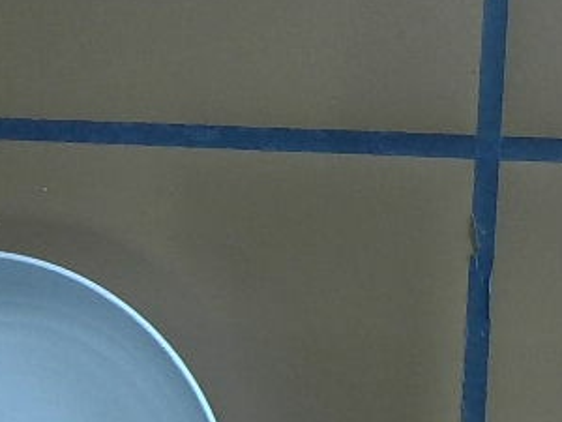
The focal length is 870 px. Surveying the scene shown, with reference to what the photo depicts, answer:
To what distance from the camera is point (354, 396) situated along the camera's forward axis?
366 mm

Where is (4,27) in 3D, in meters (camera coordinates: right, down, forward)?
(-0.122, -0.082, 0.411)

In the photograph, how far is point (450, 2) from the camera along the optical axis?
1.181ft

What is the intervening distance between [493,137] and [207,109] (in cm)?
12.5

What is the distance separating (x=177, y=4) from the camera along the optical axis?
1.282 ft

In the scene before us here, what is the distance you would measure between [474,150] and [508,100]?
0.083 ft

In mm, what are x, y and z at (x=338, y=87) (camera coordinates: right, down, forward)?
(24, -53, 371)

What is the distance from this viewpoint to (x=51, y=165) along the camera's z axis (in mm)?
403

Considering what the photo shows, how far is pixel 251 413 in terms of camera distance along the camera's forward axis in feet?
1.236

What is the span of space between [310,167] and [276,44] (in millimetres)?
56

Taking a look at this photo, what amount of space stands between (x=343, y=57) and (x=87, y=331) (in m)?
0.160

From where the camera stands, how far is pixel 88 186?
0.399m

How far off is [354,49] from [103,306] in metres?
0.151

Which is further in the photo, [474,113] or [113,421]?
[113,421]

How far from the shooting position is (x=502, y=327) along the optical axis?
351mm

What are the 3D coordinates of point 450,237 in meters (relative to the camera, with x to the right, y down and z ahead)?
(0.071, 0.011, 0.357)

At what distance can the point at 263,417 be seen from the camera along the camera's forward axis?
37.6 centimetres

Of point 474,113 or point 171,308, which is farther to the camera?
point 171,308

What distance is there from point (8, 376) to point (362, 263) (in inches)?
6.41

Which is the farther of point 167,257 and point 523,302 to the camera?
point 167,257

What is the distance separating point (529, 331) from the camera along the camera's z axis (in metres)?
0.348
